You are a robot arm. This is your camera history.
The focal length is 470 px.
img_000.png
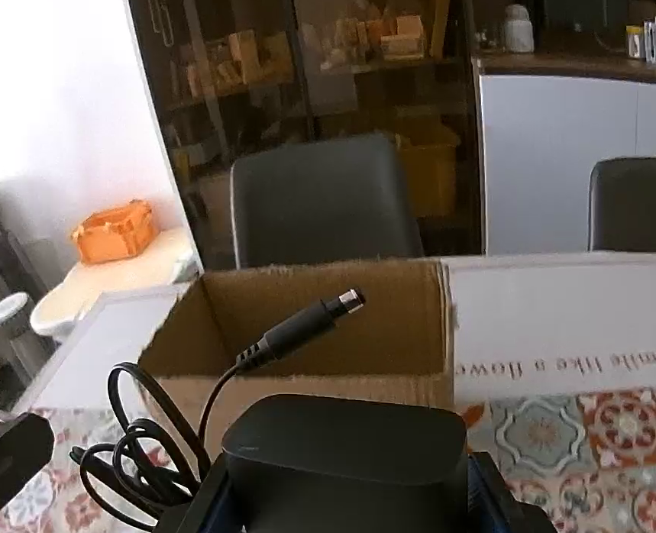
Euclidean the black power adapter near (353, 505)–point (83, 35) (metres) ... 1.91
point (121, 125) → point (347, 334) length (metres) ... 1.55
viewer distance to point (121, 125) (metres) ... 1.61
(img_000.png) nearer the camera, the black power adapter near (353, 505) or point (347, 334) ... black power adapter near (353, 505)
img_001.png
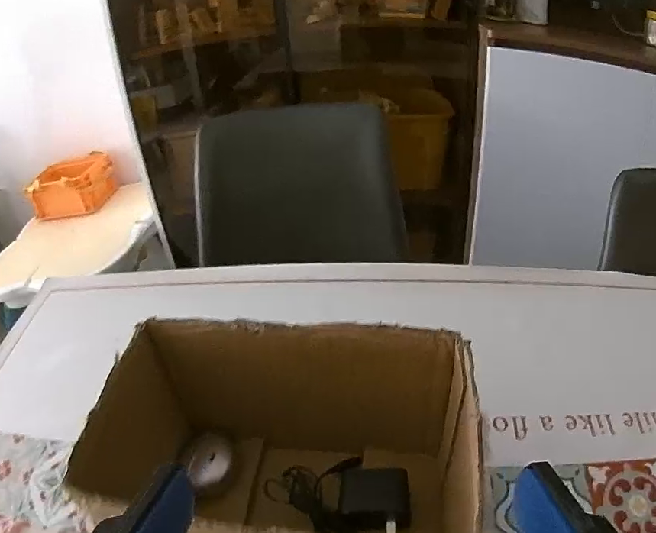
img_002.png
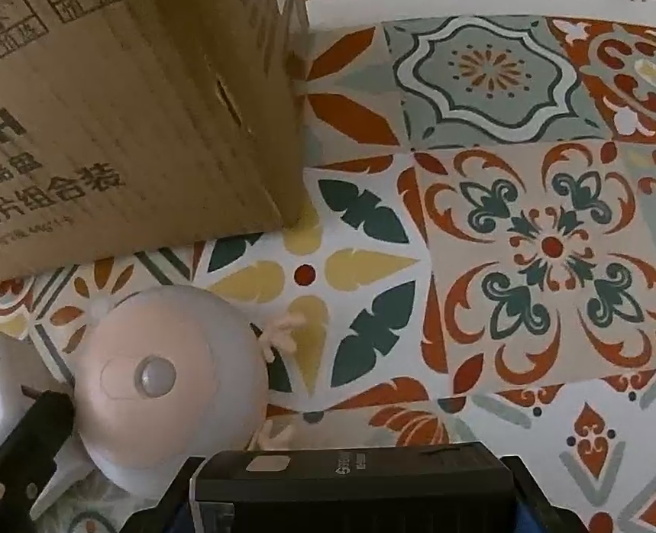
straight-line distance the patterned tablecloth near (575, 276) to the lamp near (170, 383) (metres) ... 0.14
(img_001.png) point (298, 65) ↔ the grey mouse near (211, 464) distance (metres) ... 0.95
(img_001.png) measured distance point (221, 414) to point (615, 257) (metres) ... 0.55
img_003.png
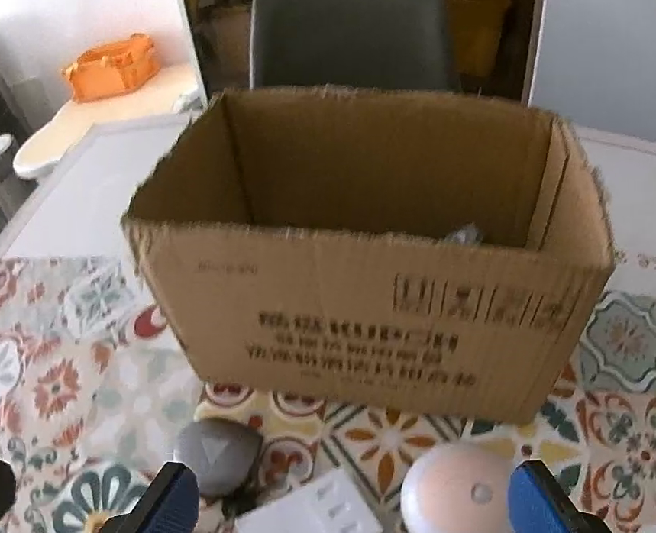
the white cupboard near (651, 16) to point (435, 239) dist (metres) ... 0.87
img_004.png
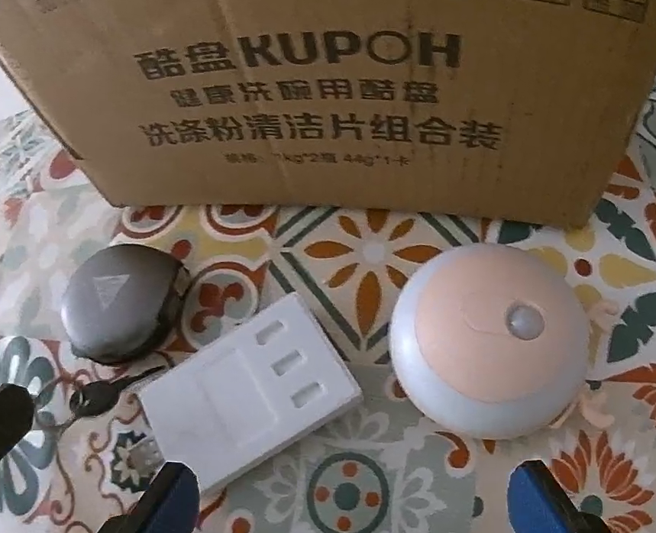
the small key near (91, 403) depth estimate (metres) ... 0.19
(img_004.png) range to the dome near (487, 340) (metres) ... 0.14
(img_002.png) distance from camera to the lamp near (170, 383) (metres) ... 0.13
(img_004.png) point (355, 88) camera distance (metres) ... 0.14
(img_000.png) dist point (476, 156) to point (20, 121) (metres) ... 1.79
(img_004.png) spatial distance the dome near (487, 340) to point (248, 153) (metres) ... 0.11
